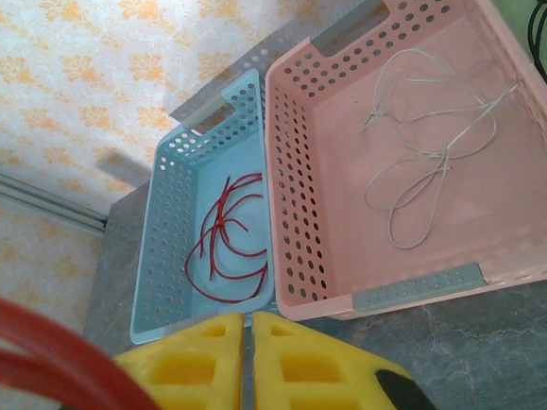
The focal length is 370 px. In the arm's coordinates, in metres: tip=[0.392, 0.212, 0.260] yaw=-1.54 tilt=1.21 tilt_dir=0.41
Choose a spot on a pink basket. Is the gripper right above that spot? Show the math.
Pink basket: at (509, 203)
Spot straight below the gripper: (510, 399)
Offset right in the image ~ 0.047 m
Offset up in the image ~ 0.125 m
Image right, in the arm's axes = (cos(yaw), sin(yaw)) = (cos(-1.54), sin(-1.54)) = (0.031, -1.000)
Image up, in the arm's axes = (-sin(yaw), cos(yaw)) = (1.000, 0.031)
Move = offset right * image right + offset up * image up = 0.047 * (0.031, -1.000) + 0.125 * (1.000, 0.031) = (0.126, -0.043) m
Goal = tip + move = (0.392, 0.212) + (0.126, -0.043) = (0.518, 0.169) m
Distance to move = sqrt(0.126**2 + (-0.043)**2) = 0.133 m
Lined up (within 0.02 m)? 0.133 >= 0.02, so no
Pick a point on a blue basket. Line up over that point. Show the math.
Blue basket: at (160, 231)
Spot straight below the gripper: (510, 399)
Offset right in the image ~ -0.325 m
Offset up in the image ~ 0.212 m
Image right, in the arm's axes = (cos(yaw), sin(yaw)) = (cos(-1.54), sin(-1.54)) = (0.031, -1.000)
Image up, in the arm's axes = (-sin(yaw), cos(yaw)) = (1.000, 0.031)
Move = offset right * image right + offset up * image up = -0.325 * (0.031, -1.000) + 0.212 * (1.000, 0.031) = (0.202, 0.332) m
Goal = tip + move = (0.392, 0.212) + (0.202, 0.332) = (0.594, 0.544) m
Distance to move = sqrt(0.202**2 + 0.332**2) = 0.389 m
Lined up before moving (within 0.02 m)? 0.389 >= 0.02, so no
